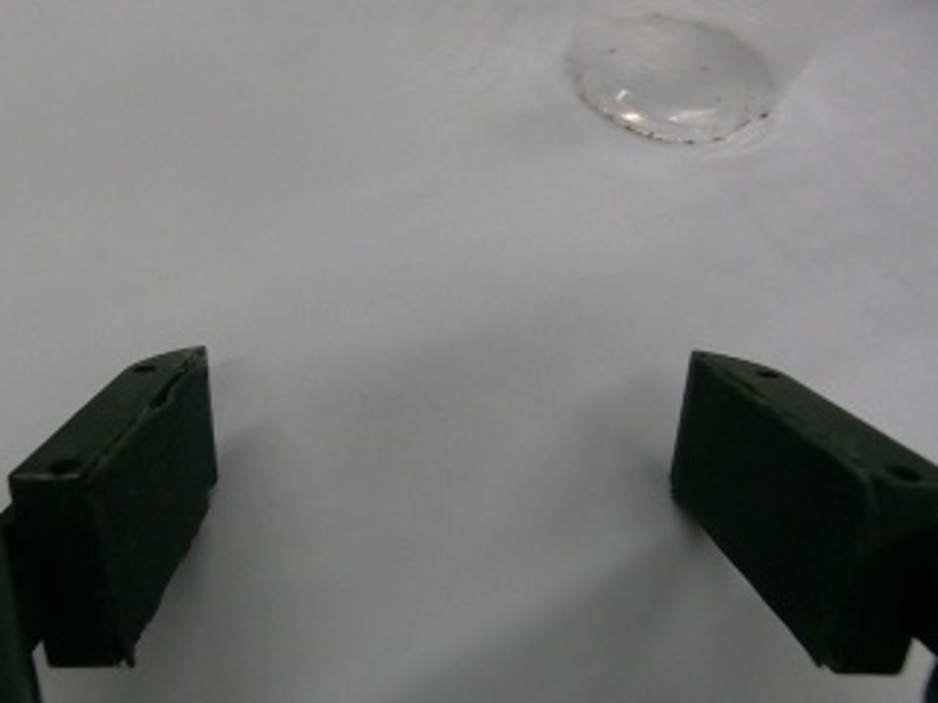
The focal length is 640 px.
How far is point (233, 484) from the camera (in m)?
0.103
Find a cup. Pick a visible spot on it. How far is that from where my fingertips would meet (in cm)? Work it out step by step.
Where the fingertips would meet: pixel (435, 394), depth ≈ 11.4 cm
Cup: pixel (684, 65), depth ≈ 14.9 cm
Ahead = object depth - fingertip depth = 14.9 - 11.4 = 3.5 cm
Right of the fingertips ≈ 6.2 cm
Down from the fingertips ≈ -7.5 cm
Distance = √(ahead² + right² + down²) = √(3.5² + 6.2² + (-7.5)²) = 10.3 cm
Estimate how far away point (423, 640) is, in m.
0.092
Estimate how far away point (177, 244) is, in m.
0.128
